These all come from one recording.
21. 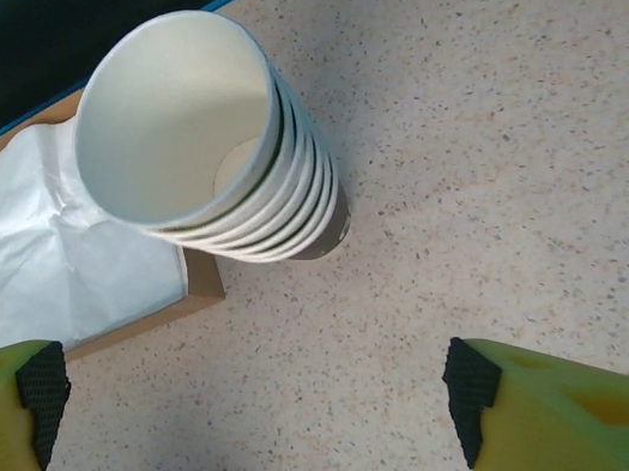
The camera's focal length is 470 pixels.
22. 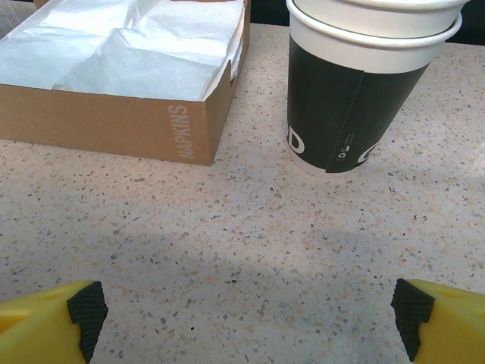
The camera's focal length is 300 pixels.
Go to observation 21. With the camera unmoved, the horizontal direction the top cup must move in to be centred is right.
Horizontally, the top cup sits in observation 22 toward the right.
